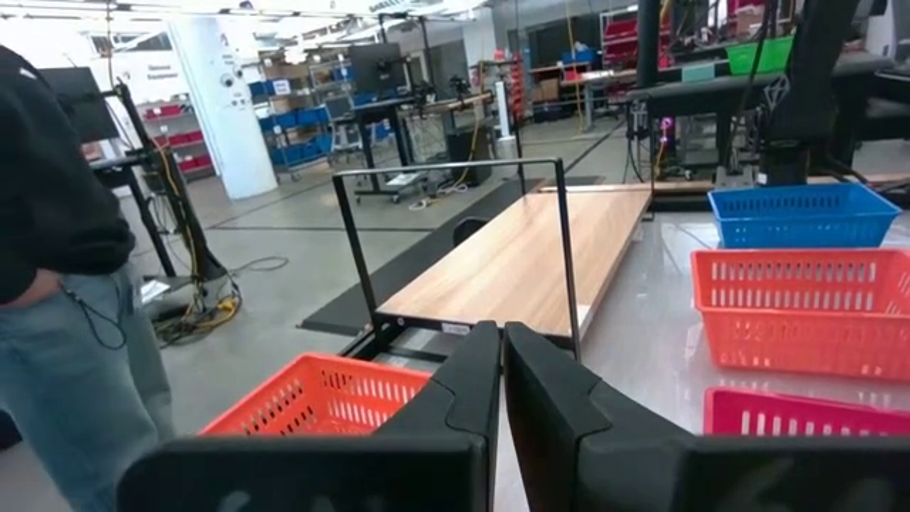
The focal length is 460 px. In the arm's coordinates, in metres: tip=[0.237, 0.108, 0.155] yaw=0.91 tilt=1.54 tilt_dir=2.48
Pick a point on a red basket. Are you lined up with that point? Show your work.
Red basket: at (822, 333)
Going straight down, the gripper lands: below the picture
Offset right in the picture: about 0.234 m
Offset up in the picture: about 0.199 m
Picture right, in the arm's axes = (cos(yaw), sin(yaw)) = (cos(0.91), sin(0.91)) = (0.614, 0.790)
Picture up, in the arm's axes = (-sin(yaw), cos(yaw)) = (-0.790, 0.614)
Move = offset right * picture right + offset up * picture up = 0.234 * (0.614, 0.790) + 0.199 * (-0.790, 0.614) = (-0.014, 0.307) m
New position = tip + move = (0.237, 0.108) + (-0.014, 0.307) = (0.223, 0.415) m
Distance to move = sqrt((-0.014)^2 + 0.307^2) = 0.307 m
Lined up (within 0.02 m)? 0.307 >= 0.02, so no
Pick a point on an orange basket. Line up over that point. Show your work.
Orange basket: at (333, 396)
Going straight down, the gripper lands: below the picture
Offset right in the picture: about -0.138 m
Offset up in the picture: about 0.200 m
Picture right, in the arm's axes = (cos(yaw), sin(yaw)) = (cos(0.91), sin(0.91)) = (0.614, 0.790)
Picture up, in the arm's axes = (-sin(yaw), cos(yaw)) = (-0.790, 0.614)
Move = offset right * picture right + offset up * picture up = -0.138 * (0.614, 0.790) + 0.200 * (-0.790, 0.614) = (-0.243, 0.014) m
New position = tip + move = (0.237, 0.108) + (-0.243, 0.014) = (-0.006, 0.122) m
Distance to move = sqrt((-0.243)^2 + 0.014^2) = 0.243 m
Lined up before the move (within 0.02 m)? 0.243 >= 0.02, so no
